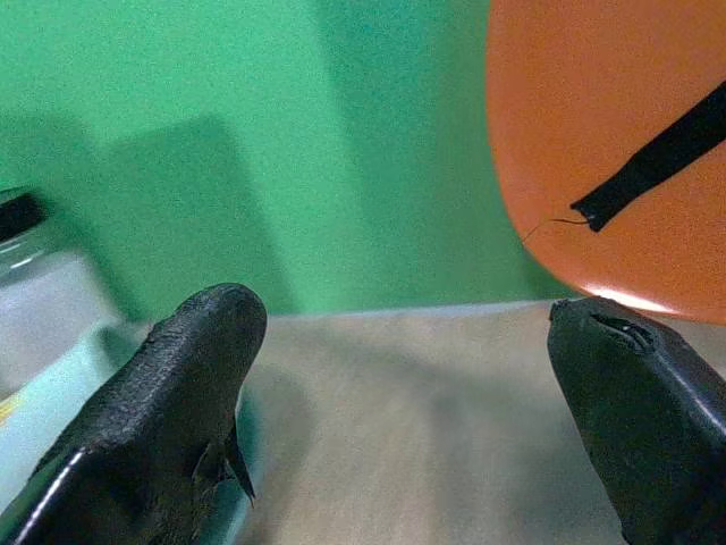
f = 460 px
<question>I'm trying to figure out if the point at (129,458) or the point at (288,320) is closer to the camera. Which?</question>
<answer>From the camera's viewpoint, the closer of the point at (129,458) and the point at (288,320) is the point at (129,458).</answer>
<question>What's the distance from my viewpoint to the point at (607,288)? Measure in cm. No need to be exact.</question>
<answer>As far as I can tell, the point at (607,288) is 20 centimetres from the camera.</answer>
<question>Depth of the point at (681,413) from the viewer? Measure in cm. No need to be exact.</question>
<answer>The point at (681,413) is at a depth of 6 centimetres.</answer>
